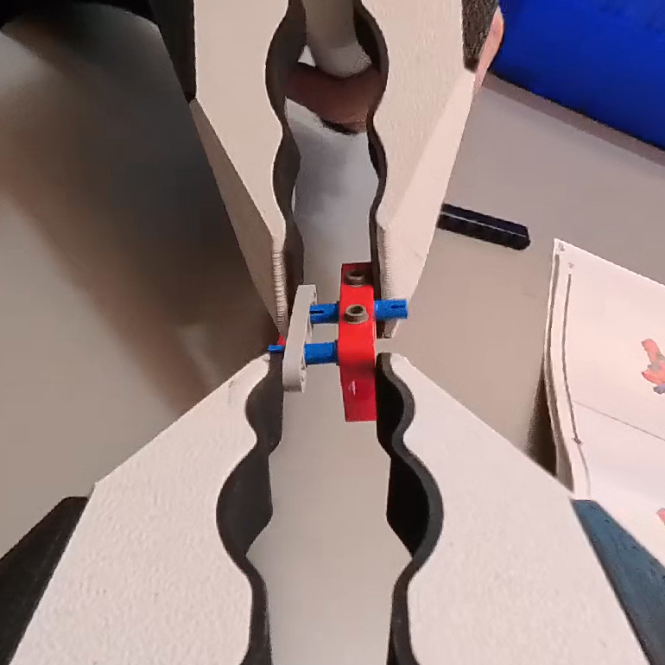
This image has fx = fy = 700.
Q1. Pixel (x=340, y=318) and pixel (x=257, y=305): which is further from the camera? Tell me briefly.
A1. Pixel (x=257, y=305).

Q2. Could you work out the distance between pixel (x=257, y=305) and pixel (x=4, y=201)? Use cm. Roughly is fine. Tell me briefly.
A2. 9cm or so.

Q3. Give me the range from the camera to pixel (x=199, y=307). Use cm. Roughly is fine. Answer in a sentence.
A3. It's roughly 23cm from the lens.

